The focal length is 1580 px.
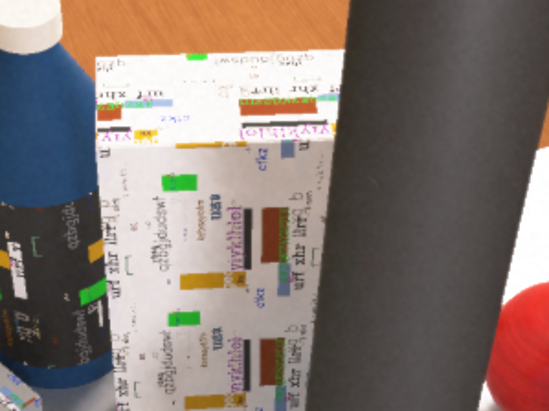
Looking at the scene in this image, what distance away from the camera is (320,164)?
605 millimetres

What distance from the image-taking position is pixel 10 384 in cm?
73.3

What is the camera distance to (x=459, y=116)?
338 millimetres

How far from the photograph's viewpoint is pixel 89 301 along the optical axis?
0.738 meters

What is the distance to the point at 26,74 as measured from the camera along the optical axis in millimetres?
668

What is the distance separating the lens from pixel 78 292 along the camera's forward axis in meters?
0.730

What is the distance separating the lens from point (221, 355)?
671mm

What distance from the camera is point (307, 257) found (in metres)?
0.637
